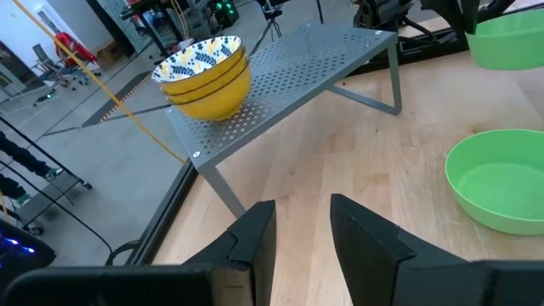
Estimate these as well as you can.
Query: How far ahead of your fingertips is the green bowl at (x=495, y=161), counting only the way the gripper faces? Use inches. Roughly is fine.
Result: About 8 in.
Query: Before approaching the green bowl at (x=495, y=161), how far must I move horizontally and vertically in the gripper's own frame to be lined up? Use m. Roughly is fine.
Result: Right 0.24 m and down 0.06 m.
